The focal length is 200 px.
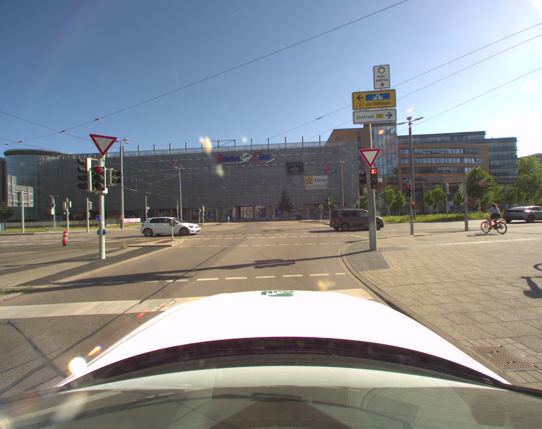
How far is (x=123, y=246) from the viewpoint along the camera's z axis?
9.52m

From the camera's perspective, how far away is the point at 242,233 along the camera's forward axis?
53.5 feet

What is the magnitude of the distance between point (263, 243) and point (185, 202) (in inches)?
2402

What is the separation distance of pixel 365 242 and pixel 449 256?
4197mm

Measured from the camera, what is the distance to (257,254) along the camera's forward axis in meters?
7.68

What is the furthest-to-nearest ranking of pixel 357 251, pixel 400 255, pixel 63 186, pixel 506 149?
pixel 506 149 → pixel 63 186 → pixel 357 251 → pixel 400 255

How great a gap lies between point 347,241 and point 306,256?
471cm

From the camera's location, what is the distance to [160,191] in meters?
65.1

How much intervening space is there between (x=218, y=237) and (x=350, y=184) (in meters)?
56.1

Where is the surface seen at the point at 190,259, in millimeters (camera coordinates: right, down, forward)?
(-2893, 1568, 6956)

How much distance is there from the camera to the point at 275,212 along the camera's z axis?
63403 millimetres

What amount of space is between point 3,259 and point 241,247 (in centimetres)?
881

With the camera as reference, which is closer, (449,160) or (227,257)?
(227,257)

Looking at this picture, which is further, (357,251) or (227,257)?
(357,251)

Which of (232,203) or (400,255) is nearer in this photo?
(400,255)

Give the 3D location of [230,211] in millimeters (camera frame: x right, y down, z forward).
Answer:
(-13881, -697, 64112)

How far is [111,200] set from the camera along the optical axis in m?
65.7

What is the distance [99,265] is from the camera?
6118 millimetres

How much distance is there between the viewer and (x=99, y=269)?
18.9 feet

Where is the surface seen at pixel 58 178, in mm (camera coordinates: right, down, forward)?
(-74585, -11678, 69838)

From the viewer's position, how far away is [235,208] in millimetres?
64177

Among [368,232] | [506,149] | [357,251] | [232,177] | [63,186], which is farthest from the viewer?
[506,149]

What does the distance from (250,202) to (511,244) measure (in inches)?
2293
